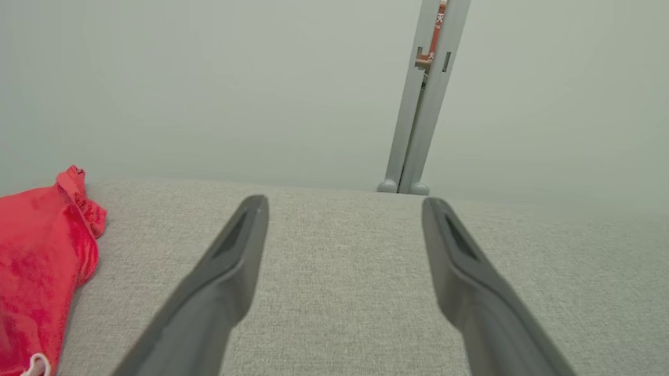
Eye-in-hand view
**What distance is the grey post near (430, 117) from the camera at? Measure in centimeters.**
73.7 cm from the camera.

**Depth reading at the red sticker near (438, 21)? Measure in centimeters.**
Depth: 65.6 cm.

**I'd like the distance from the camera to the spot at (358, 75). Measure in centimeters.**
Looks like 68.2 cm.

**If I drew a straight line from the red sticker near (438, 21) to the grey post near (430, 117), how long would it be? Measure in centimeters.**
Best guess: 17.1 cm.

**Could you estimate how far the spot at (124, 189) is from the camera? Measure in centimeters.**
It's roughly 40.8 cm from the lens.

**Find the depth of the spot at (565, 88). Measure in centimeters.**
Estimated at 72.1 cm.

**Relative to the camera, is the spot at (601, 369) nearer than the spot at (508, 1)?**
Yes.

